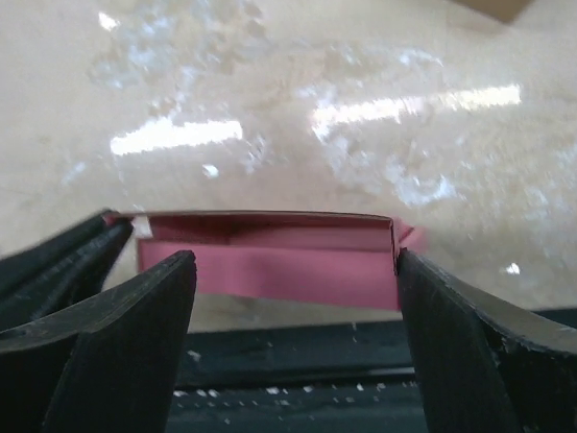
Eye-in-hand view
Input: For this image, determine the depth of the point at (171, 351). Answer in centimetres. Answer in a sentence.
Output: The estimated depth of the point at (171, 351) from the camera is 12.5 centimetres.
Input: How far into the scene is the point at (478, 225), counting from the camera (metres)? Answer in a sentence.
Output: In camera coordinates, the point at (478, 225) has a depth of 0.248 metres.
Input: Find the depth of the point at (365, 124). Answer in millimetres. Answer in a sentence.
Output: The distance between the lens and the point at (365, 124) is 255 millimetres.
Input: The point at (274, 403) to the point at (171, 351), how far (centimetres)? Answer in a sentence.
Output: The vector from the point at (274, 403) to the point at (171, 351) has a length of 17.3 centimetres.
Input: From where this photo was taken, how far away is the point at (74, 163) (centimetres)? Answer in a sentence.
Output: Seen from the camera, the point at (74, 163) lies at a depth of 29.0 centimetres.
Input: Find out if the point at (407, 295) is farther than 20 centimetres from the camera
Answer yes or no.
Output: No
